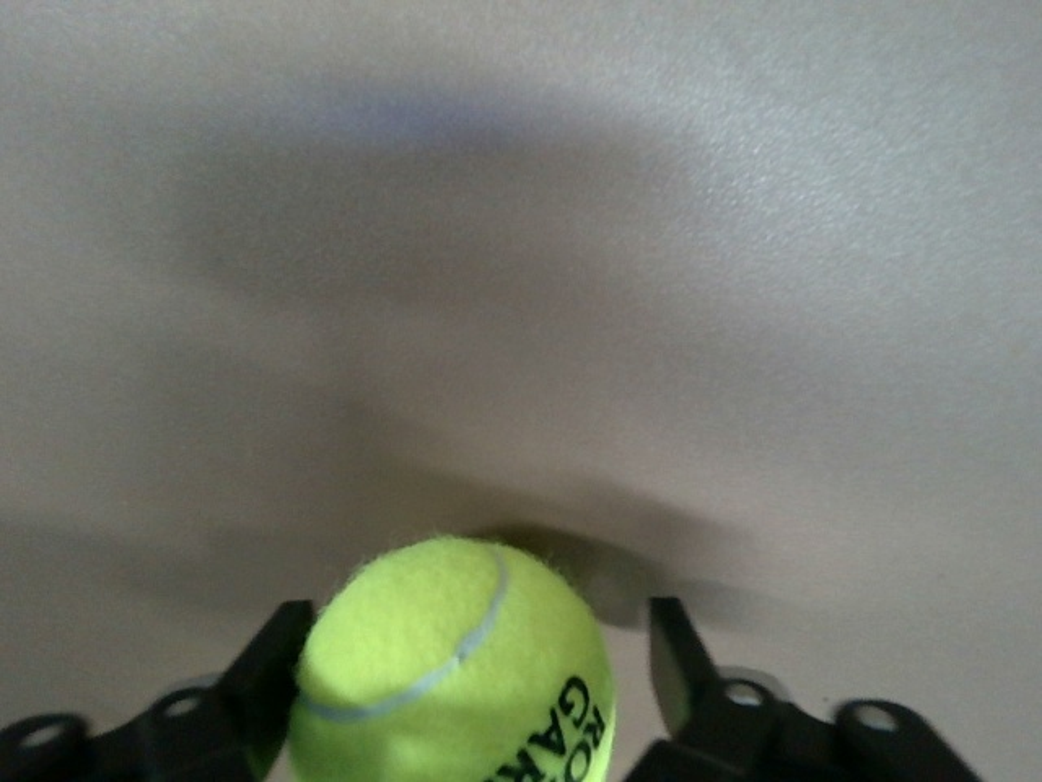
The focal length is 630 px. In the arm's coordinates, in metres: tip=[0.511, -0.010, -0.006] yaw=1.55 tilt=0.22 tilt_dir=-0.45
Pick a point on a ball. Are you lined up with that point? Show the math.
Ball: at (453, 663)
Where the gripper would land: (483, 621)
Error right in the picture ≈ 0.004 m
Error up in the picture ≈ 0.034 m, ignoring height (the point only appears below the landing spot because of the viewpoint)
Picture right, in the arm's axes = (cos(yaw), sin(yaw)) = (cos(1.55), sin(1.55)) = (0.021, 1.000)
Picture up, in the arm's axes = (-sin(yaw), cos(yaw)) = (-1.000, 0.021)
Move = error right · picture right + error up · picture up = 0.004 · (0.021, 1.000) + 0.034 · (-1.000, 0.021) = (-0.034, 0.005) m
New position = tip + move = (0.511, -0.010) + (-0.034, 0.005) = (0.477, -0.005) m
Length of the move = √((-0.034)² + 0.005²) = 0.034 m
Lined up (within 0.02 m)? 0.034 ≥ 0.02, so no
